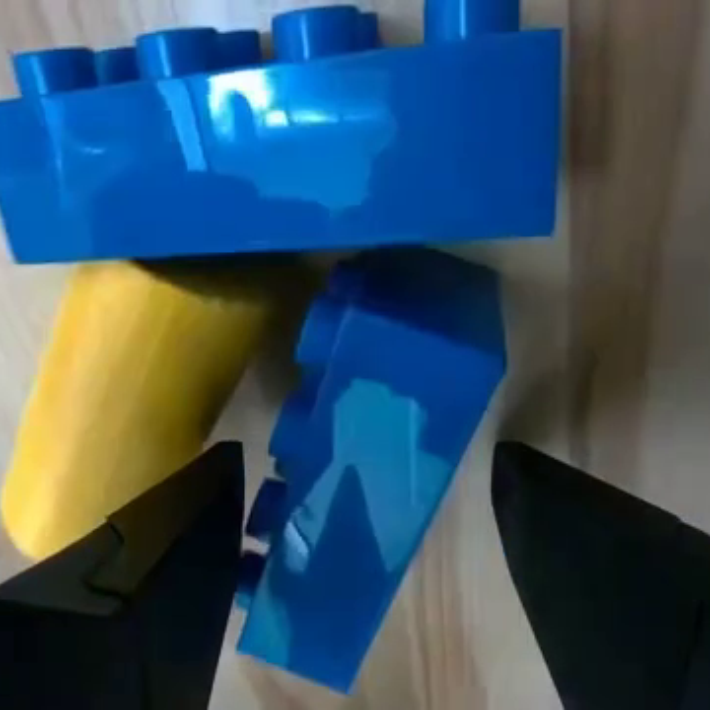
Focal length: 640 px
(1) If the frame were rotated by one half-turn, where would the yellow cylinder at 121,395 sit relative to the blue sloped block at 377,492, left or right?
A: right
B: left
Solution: A
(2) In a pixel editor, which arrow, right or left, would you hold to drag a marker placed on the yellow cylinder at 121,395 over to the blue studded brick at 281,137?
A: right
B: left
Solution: A
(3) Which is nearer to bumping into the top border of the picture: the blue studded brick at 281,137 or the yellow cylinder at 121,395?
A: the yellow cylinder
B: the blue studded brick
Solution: B
